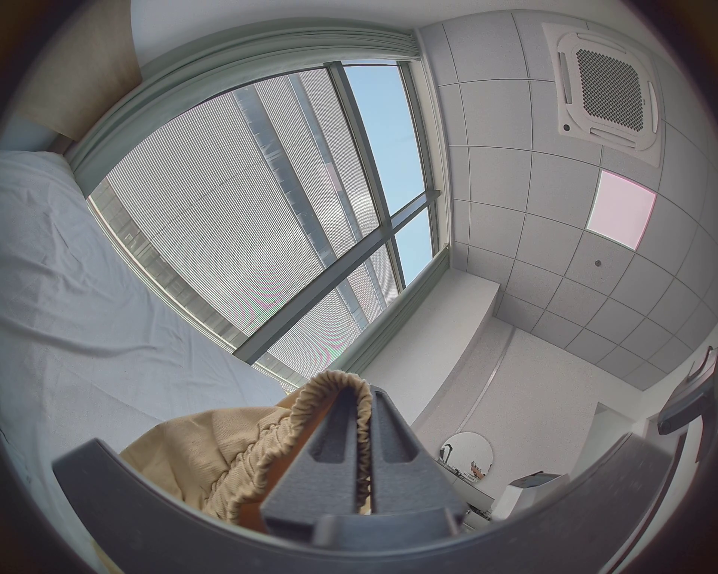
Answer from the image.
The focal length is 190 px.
In this image, is the spot at 276,134 over 5 ft away from the camera? Answer yes or no.
No.

In this image, is the spot at 272,222 over 4.7 ft away from the camera? Answer yes or no.
No.

In this image, is the spot at 302,330 over 2.5 ft away from the camera? Answer yes or no.
Yes.

In this image, is the spot at 513,181 over 9 ft away from the camera? Answer yes or no.
No.

In this image, is the spot at 522,231 over 4 ft away from the camera? Answer yes or no.
Yes.

In this image, is the spot at 435,333 over 3 ft away from the camera? Answer yes or no.
Yes.

